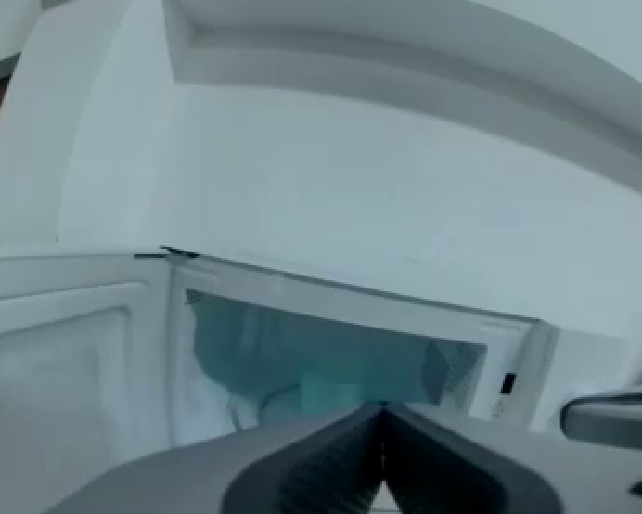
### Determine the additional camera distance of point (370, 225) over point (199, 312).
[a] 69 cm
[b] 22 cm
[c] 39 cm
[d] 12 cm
b

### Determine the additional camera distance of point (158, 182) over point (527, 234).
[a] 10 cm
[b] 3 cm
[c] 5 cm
a

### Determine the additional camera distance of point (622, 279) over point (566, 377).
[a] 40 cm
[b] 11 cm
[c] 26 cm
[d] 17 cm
c

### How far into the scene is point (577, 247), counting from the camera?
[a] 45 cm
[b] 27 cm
a

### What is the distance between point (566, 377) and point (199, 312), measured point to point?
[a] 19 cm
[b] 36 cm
b

